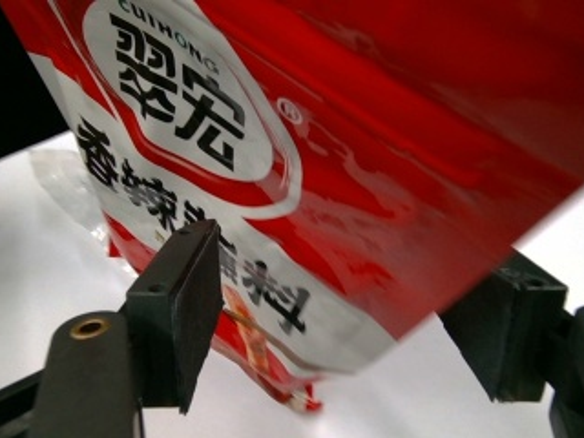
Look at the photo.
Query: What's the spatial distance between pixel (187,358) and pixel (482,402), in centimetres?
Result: 15.9
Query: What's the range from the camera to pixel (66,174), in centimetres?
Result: 33.4
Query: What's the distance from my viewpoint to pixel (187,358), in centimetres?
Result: 7.4
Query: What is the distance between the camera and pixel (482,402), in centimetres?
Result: 17.8
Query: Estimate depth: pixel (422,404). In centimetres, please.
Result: 18.2
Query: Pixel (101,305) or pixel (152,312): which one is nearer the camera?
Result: pixel (152,312)
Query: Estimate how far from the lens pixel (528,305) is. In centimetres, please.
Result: 7.0
